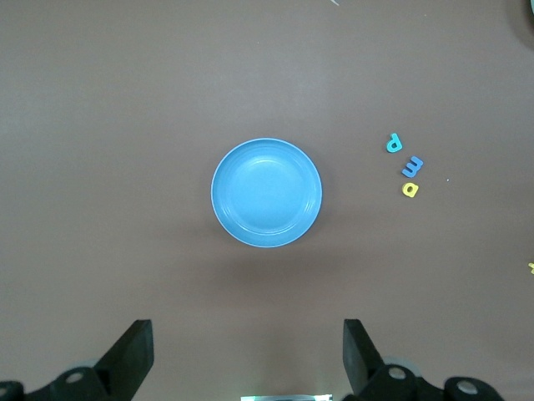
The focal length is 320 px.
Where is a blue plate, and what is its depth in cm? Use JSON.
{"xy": [265, 184], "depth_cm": 59.6}
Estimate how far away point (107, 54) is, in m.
0.564
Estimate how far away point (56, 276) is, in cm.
64.0
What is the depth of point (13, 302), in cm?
65.2
